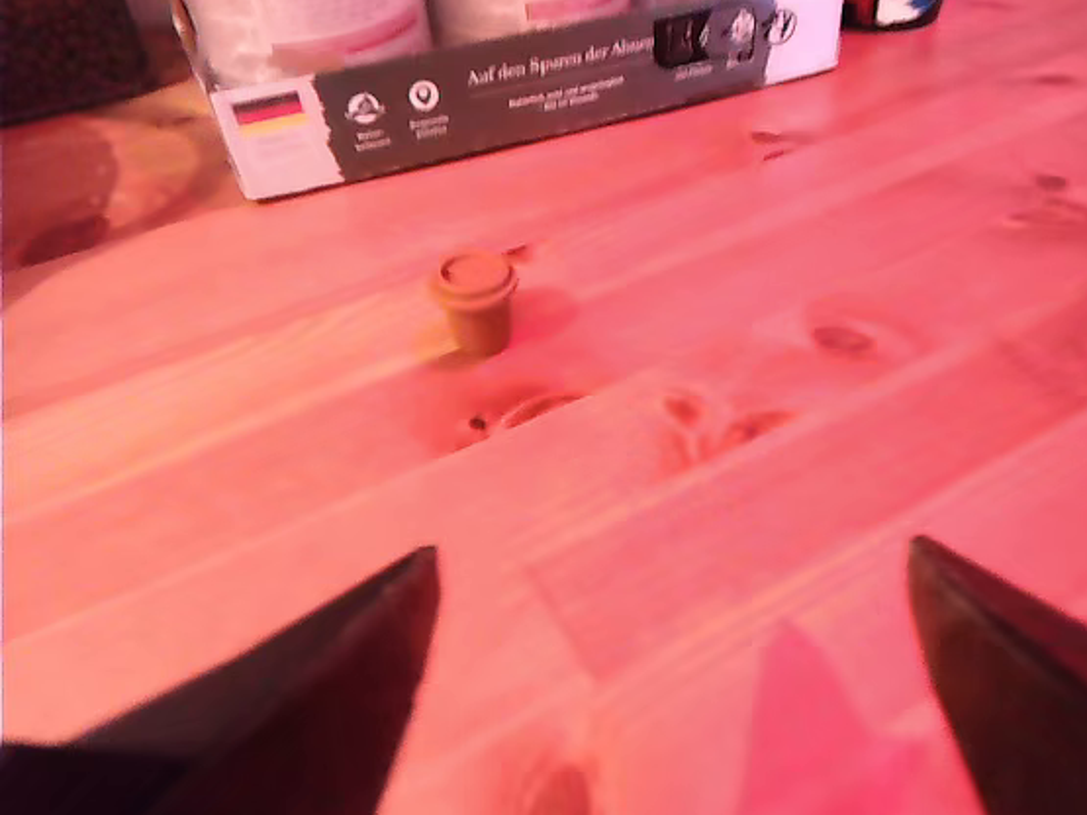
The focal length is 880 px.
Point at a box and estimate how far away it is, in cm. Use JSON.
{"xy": [355, 124], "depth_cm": 38.6}
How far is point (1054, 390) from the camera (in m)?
0.299
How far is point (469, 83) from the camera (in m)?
0.395
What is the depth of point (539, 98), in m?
0.414
